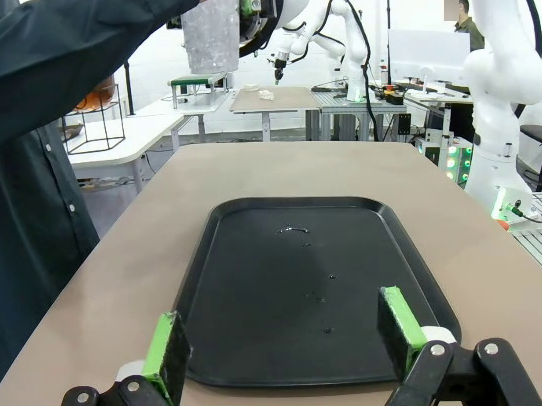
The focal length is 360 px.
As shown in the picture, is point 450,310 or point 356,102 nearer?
point 450,310

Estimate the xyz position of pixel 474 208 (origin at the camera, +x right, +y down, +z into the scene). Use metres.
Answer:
(0.333, 0.010, 0.530)

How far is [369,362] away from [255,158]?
0.552 m

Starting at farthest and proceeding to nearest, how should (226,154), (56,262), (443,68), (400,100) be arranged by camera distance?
(400,100) → (443,68) → (226,154) → (56,262)

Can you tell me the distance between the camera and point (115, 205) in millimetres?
2691

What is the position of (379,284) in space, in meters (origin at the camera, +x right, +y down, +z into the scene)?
(0.117, 0.088, 0.374)

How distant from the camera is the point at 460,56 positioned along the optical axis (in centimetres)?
194.9

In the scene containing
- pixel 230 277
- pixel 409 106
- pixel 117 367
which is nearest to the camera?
pixel 117 367

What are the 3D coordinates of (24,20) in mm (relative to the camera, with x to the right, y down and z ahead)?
(-226, -166, 246)

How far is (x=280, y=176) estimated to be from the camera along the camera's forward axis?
0.675 meters

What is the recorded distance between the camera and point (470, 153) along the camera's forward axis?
2442 millimetres

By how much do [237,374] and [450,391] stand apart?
8.59 inches

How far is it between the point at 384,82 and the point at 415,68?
539 mm

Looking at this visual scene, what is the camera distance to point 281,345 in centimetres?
30.2

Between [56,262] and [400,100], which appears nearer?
[56,262]

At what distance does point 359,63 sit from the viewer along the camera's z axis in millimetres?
2144

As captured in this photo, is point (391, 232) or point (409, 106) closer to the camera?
point (391, 232)

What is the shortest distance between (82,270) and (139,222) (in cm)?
13.3

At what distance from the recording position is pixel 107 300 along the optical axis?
0.357 metres

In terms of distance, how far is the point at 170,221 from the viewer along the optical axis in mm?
523

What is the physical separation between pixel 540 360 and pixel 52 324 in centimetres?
48.1

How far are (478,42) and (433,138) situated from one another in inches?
31.77

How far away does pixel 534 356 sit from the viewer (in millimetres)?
252
